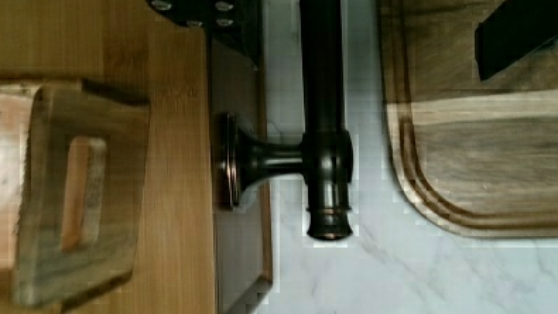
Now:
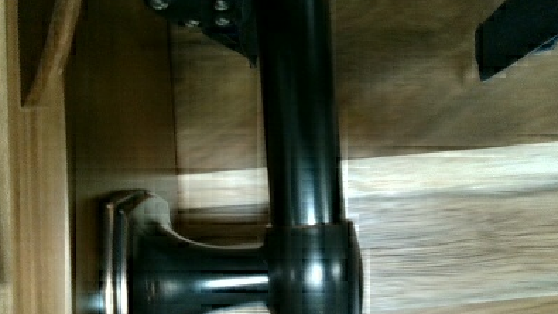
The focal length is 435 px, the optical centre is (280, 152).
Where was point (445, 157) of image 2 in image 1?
out of view
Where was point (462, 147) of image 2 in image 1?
out of view
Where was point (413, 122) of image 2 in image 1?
out of view
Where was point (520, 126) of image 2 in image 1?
out of view
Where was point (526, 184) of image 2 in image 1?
out of view
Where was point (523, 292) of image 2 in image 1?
out of view
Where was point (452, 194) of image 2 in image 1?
out of view
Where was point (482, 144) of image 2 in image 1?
out of view
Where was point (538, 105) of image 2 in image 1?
out of view
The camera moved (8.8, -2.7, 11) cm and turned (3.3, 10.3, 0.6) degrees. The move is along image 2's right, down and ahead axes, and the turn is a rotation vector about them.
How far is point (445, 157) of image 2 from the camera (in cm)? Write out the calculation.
Match in image 1: out of view, so can't triangulate
Depth by eye: about 18.7 cm
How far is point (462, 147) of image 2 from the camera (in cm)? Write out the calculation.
Match in image 1: out of view, so can't triangulate
Depth by eye: about 18.7 cm
